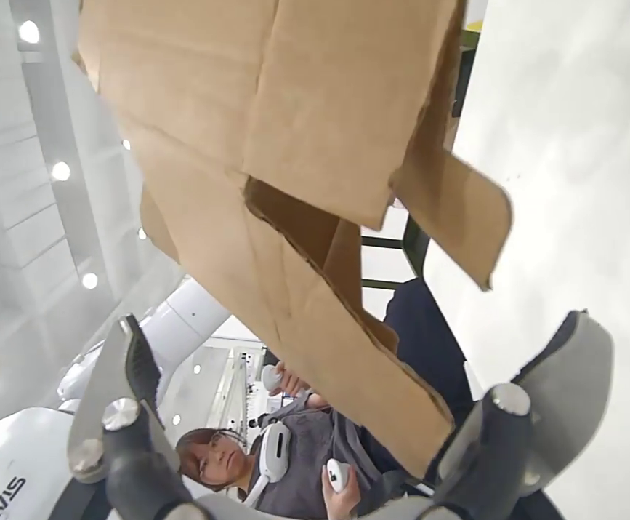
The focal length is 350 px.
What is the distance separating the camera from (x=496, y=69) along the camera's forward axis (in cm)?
46.8

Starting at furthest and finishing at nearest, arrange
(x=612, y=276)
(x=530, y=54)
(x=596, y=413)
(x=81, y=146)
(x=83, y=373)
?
(x=81, y=146), (x=83, y=373), (x=530, y=54), (x=612, y=276), (x=596, y=413)

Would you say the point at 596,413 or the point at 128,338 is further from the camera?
the point at 128,338

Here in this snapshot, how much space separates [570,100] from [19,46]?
5.482 metres

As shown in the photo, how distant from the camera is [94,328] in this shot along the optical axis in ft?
16.601

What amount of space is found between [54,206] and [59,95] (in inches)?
53.15

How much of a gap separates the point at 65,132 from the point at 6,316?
2.393 meters

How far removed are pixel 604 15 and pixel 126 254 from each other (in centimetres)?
629.3

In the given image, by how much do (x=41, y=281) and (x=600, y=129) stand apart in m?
5.546

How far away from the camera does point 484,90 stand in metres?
0.501

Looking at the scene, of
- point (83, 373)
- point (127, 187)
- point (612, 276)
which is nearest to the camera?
point (612, 276)

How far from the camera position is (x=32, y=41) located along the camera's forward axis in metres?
3.958

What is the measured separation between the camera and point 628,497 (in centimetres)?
20.9

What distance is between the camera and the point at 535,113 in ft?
1.226

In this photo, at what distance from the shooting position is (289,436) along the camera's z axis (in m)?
0.954

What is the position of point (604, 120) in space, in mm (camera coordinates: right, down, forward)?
(243, -119, 277)

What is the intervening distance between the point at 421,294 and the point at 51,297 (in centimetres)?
527.2

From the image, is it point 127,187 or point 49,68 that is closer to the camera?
point 49,68

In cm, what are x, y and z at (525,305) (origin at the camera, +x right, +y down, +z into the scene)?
(23.0, 4.8, 36.5)

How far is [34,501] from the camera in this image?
0.892 ft

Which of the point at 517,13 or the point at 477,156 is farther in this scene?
the point at 477,156

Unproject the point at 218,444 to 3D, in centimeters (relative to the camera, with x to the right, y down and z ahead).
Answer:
(-29.4, 54.5, 98.4)

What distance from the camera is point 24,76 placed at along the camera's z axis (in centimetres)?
402.6
